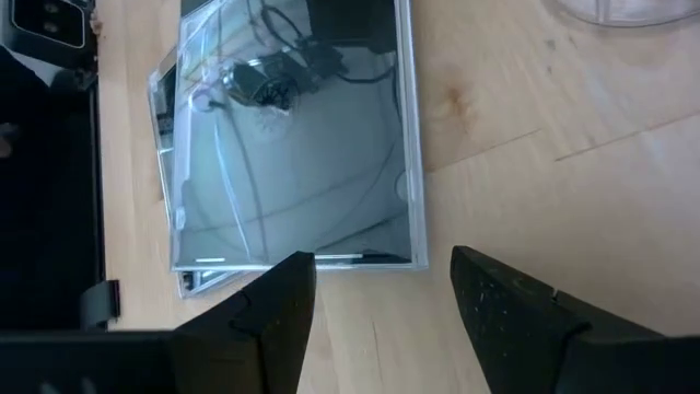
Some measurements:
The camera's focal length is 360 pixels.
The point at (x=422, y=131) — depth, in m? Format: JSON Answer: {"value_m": 0.122}
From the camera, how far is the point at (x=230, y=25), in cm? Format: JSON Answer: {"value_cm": 16.7}
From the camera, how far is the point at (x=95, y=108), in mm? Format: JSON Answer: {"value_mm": 288}
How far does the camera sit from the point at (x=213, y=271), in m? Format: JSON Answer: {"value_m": 0.167}
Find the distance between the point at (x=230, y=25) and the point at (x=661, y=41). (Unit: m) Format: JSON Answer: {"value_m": 0.163}
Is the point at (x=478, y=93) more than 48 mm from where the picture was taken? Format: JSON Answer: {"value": true}
